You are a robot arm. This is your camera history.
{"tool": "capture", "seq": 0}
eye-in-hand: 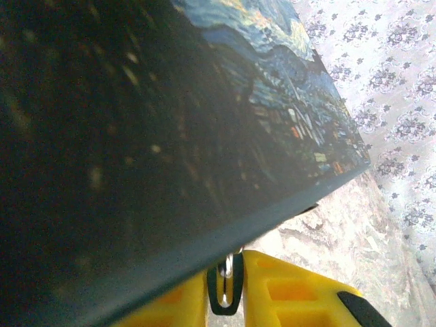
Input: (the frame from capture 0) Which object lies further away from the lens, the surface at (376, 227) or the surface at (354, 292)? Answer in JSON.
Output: {"answer": "surface at (376, 227)"}
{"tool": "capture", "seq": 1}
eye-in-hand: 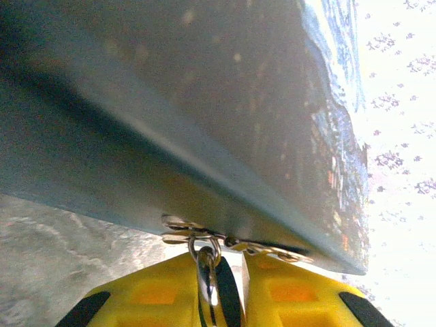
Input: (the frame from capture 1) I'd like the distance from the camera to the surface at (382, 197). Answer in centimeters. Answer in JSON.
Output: {"answer_cm": 54.6}
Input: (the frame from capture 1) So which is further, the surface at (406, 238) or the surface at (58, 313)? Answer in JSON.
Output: {"answer": "surface at (406, 238)"}
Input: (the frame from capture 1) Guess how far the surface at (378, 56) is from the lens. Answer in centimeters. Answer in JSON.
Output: {"answer_cm": 52.7}
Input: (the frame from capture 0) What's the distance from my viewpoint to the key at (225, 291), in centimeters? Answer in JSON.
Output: {"answer_cm": 8.1}
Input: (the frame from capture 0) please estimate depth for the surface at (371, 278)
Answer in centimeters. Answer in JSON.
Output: {"answer_cm": 27.7}
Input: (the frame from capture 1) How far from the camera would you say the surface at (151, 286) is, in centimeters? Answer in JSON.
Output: {"answer_cm": 6.7}
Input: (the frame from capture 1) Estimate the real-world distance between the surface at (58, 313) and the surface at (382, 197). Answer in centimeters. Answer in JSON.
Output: {"answer_cm": 60.4}
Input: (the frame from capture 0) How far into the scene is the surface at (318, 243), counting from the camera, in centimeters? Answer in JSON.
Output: {"answer_cm": 22.0}
